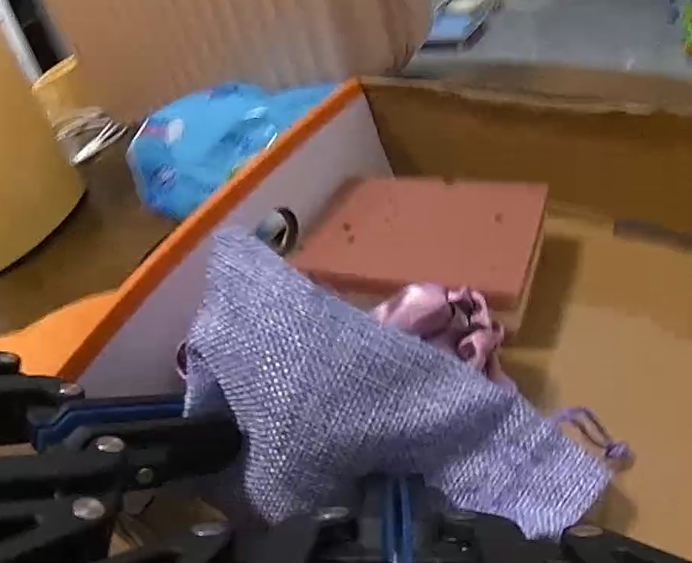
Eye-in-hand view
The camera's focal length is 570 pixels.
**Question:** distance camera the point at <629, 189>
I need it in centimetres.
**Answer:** 23.6 centimetres

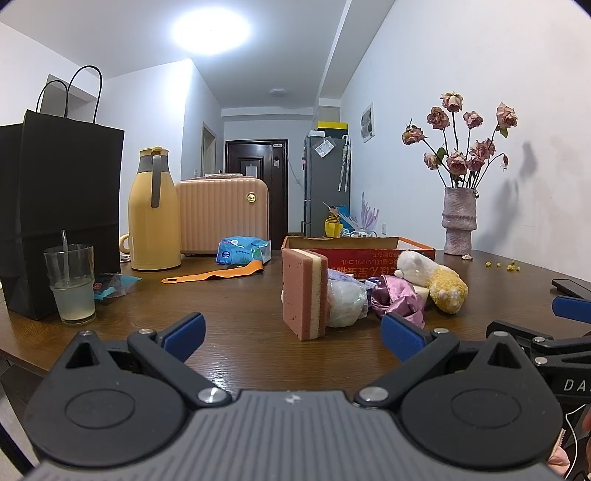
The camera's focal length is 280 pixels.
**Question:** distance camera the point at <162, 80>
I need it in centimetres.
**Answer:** 262.8 centimetres

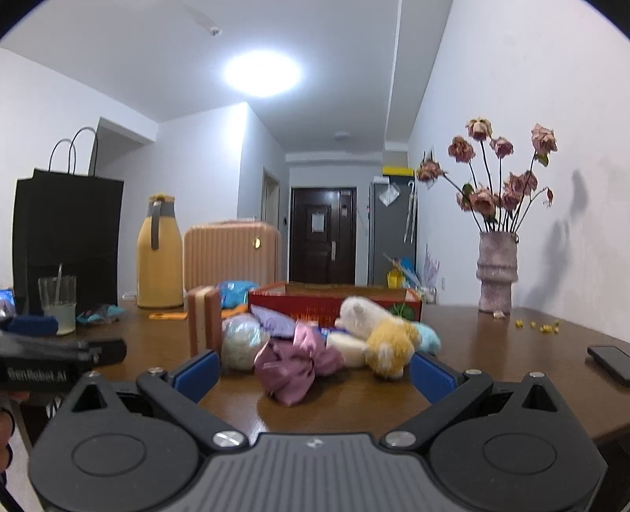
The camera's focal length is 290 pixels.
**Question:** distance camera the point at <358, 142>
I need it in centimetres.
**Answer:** 419.8 centimetres

